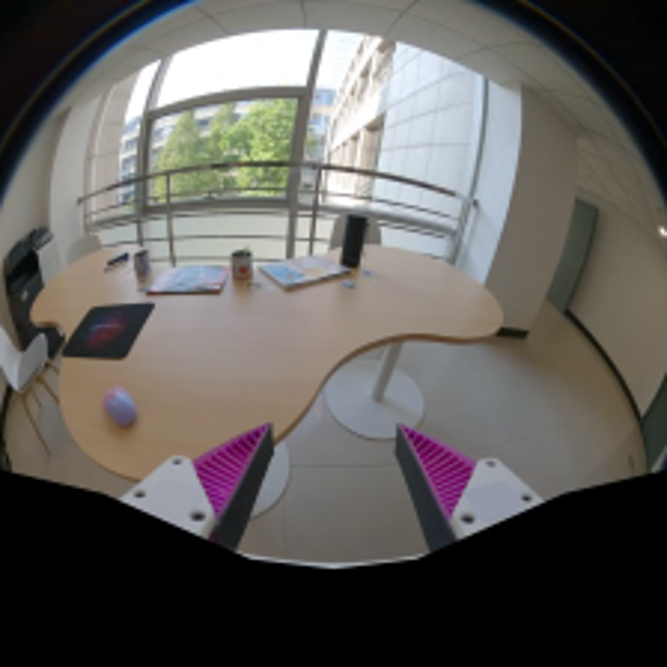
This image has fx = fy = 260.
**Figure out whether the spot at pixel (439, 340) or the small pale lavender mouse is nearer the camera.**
The small pale lavender mouse is the nearer one.

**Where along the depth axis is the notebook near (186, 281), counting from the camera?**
The depth is 76.1 cm.

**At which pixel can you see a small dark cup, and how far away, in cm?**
(242, 263), 78.3 cm

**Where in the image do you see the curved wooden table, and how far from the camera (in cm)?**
(254, 352), 55.5 cm

